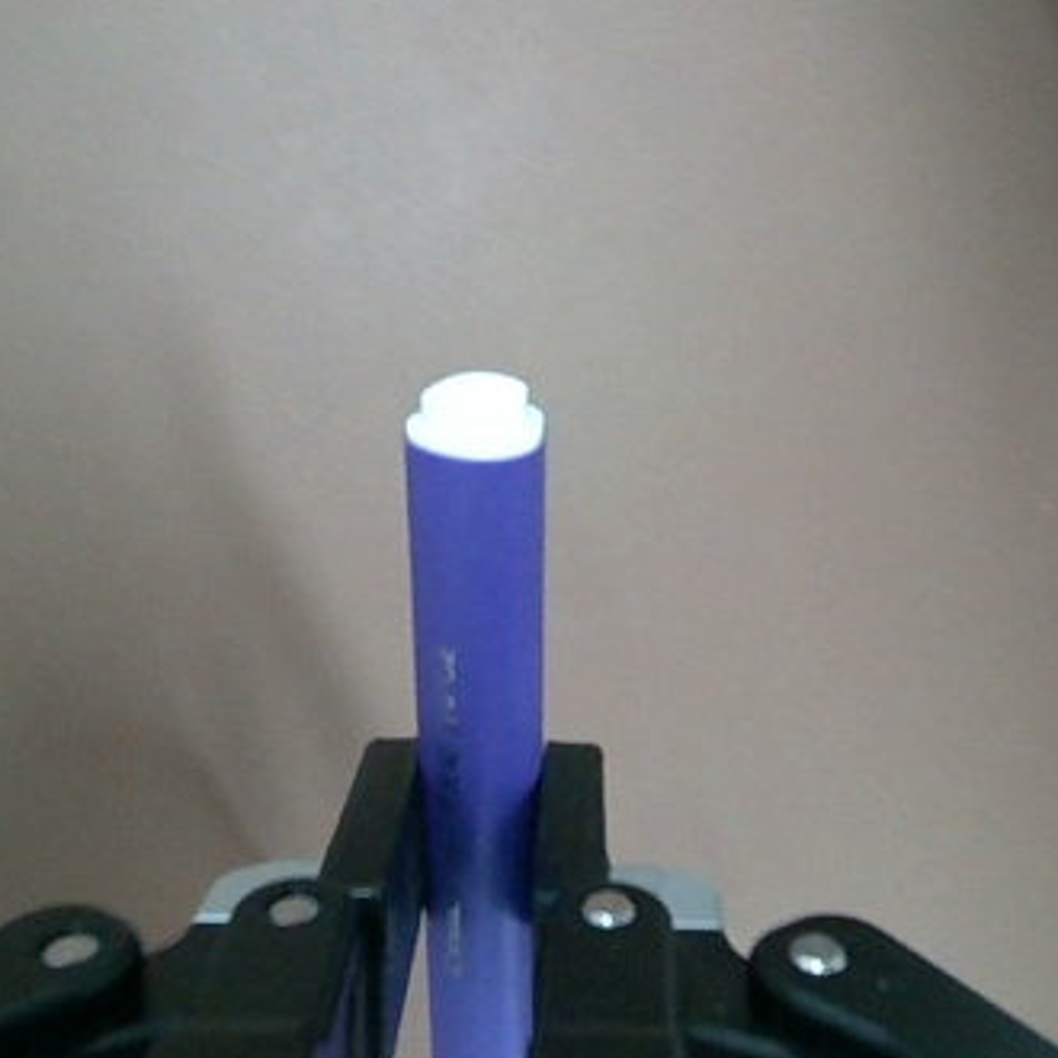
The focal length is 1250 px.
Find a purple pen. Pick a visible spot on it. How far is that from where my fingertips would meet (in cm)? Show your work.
Where the fingertips would meet: pixel (480, 820), depth: about 16.4 cm
Purple pen: pixel (472, 434), depth: about 13.0 cm
Ahead = object depth - fingertip depth = 13.0 - 16.4 = -3.4 cm
Right of the fingertips: about 0.1 cm
Down from the fingertips: about -5.4 cm
Total distance = sqrt(ahead^2 + right^2 + down^2) = sqrt((-3.4)^2 + 0.1^2 + (-5.4)^2) = 6.4 cm
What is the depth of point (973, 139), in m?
0.428
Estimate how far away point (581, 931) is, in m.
0.115
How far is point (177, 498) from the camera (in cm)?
37.8
